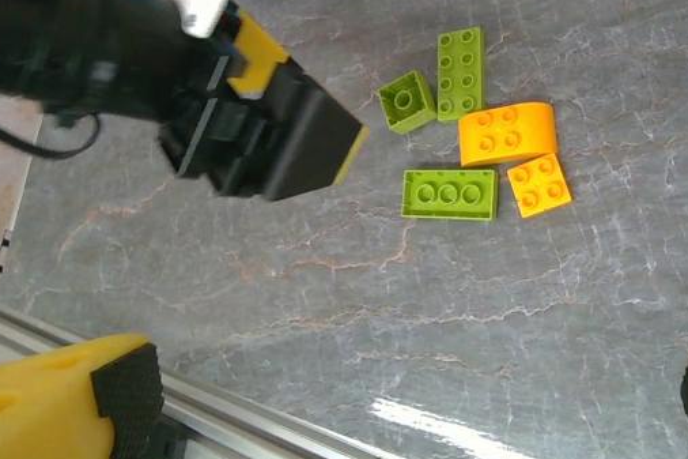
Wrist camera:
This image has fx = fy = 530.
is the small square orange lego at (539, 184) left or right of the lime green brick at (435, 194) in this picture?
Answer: Right.
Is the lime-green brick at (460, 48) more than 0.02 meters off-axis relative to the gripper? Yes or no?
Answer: Yes.
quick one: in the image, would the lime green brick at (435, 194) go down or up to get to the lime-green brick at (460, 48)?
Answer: Up.
